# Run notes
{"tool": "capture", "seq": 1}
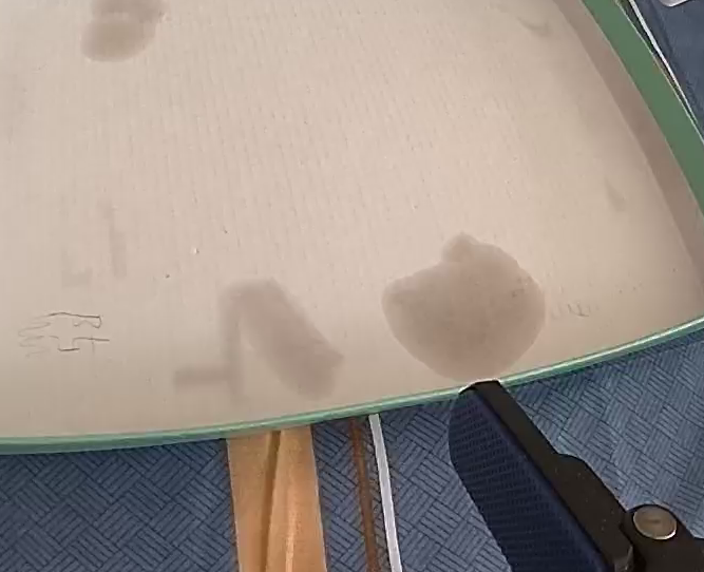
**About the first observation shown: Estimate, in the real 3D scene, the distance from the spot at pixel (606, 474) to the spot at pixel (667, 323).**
0.066 m

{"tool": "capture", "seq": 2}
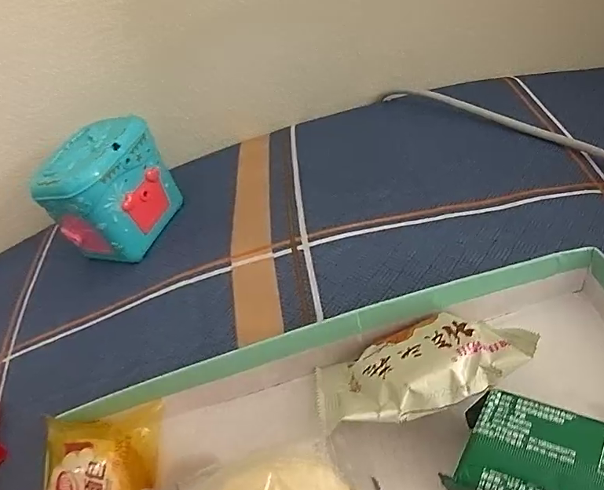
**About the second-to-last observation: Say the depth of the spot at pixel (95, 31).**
0.242 m

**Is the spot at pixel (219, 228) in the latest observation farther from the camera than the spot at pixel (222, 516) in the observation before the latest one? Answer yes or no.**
Yes

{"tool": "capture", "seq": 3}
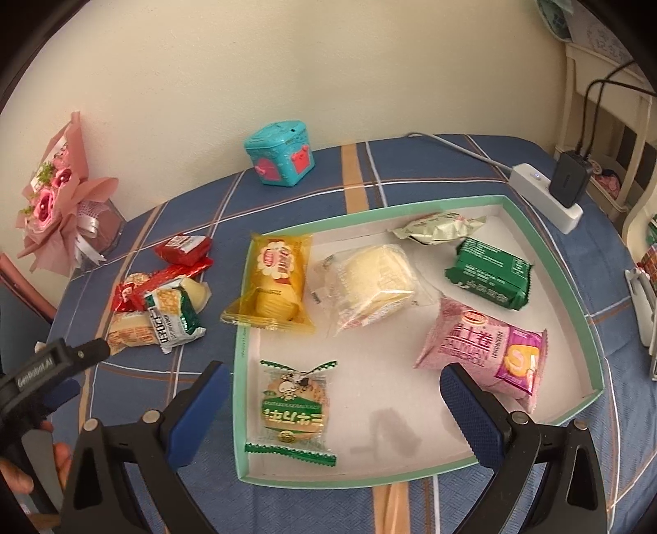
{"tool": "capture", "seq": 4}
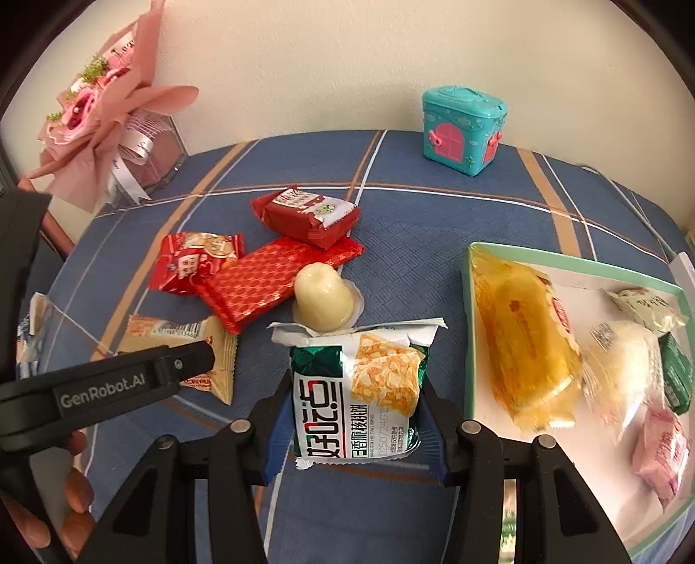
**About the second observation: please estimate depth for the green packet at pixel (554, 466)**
0.140 m

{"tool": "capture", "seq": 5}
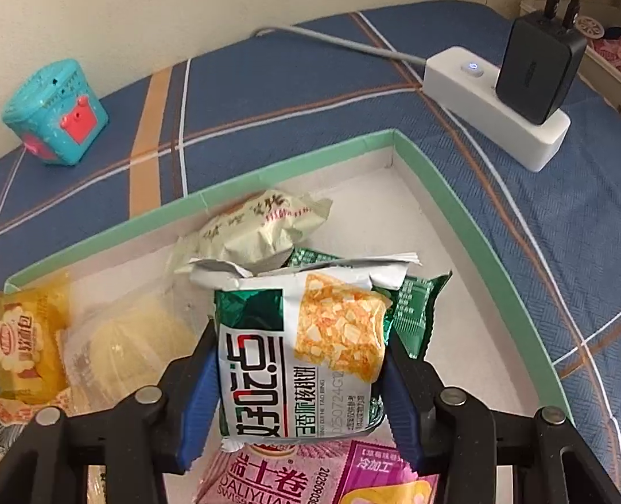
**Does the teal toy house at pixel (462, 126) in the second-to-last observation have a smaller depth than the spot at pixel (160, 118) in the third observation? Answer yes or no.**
Yes

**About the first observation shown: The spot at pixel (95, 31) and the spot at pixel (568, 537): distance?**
0.254 m

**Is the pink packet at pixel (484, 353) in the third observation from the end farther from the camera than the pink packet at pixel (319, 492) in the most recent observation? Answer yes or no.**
Yes

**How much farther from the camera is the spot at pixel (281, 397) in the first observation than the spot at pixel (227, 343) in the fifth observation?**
0.098 m

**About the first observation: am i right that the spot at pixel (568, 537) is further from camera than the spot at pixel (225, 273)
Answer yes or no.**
No

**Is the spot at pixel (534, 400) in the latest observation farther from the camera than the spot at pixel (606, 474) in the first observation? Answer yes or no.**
No

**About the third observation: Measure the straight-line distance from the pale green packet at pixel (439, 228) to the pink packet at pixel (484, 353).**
0.114 m

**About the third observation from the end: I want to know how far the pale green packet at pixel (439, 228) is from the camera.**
0.202 m

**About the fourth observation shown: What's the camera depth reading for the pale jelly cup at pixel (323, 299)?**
0.153 m

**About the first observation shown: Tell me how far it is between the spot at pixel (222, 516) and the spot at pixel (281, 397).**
0.040 m

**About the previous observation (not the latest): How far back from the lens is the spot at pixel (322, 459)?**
0.100 m

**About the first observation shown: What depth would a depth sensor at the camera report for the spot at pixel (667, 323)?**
0.236 m

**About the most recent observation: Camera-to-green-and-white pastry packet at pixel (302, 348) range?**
0.098 m

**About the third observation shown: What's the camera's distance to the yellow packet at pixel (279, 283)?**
0.194 m

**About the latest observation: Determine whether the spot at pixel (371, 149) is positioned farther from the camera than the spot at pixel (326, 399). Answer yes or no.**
Yes

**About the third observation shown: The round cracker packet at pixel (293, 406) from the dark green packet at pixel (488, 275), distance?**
0.184 m

